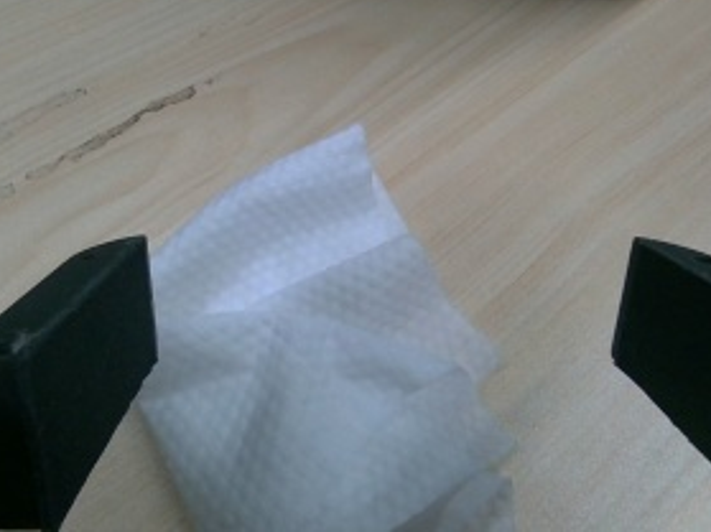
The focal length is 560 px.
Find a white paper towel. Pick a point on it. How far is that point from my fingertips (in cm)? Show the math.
Where the fingertips would meet: at (383, 263), depth ≈ 11.4 cm
White paper towel: at (327, 431), depth ≈ 12.7 cm
Forward = object depth - fingertip depth = 12.7 - 11.4 = 1.3 cm
Right of the fingertips ≈ -1.2 cm
Down from the fingertips ≈ 3.9 cm
Straight-line distance = √(forward² + right² + down²) = √(1.3² + (-1.2)² + 3.9²) = 4.3 cm
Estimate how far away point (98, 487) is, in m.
0.128
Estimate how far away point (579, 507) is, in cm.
12.8
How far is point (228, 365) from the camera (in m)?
0.134
